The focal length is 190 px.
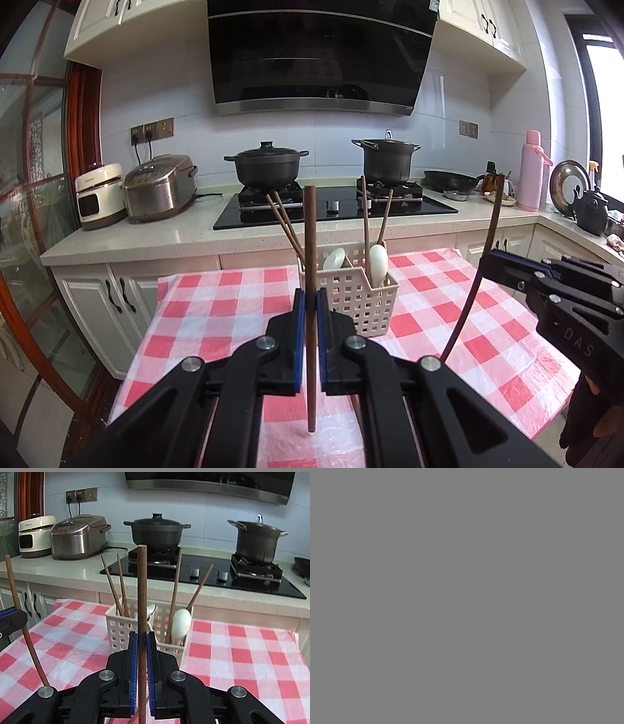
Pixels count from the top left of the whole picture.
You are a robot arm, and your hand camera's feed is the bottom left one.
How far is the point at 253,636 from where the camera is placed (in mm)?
528

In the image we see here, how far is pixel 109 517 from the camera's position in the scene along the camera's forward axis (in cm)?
113.1

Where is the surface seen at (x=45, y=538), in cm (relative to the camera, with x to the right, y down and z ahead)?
(-62.2, -33.9, 94.0)

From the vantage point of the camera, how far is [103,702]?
2.63 inches

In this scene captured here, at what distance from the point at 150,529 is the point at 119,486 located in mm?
538

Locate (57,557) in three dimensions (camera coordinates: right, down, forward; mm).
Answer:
(-506, -211, 901)

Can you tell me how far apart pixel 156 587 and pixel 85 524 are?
20.49 inches

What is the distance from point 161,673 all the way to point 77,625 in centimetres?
52.8

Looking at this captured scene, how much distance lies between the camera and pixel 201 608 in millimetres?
596

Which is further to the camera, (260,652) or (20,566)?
(20,566)

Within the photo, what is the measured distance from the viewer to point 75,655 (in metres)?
0.427

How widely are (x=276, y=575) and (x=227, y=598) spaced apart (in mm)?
340

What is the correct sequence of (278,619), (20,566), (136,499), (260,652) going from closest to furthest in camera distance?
(260,652) < (278,619) < (20,566) < (136,499)

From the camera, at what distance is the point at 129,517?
1.105m

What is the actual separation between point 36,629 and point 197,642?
0.479 metres

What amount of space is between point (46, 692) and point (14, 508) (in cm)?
156.1

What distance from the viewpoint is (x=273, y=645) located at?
18.90 inches

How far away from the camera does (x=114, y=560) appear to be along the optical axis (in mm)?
879

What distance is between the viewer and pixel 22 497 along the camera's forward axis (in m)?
1.033

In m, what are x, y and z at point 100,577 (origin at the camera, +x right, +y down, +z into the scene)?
(-0.197, -0.074, 0.672)

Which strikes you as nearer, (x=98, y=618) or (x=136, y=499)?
(x=98, y=618)

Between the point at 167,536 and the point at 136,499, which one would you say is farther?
the point at 136,499

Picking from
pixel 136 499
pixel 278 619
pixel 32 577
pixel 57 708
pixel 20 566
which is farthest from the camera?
pixel 136 499
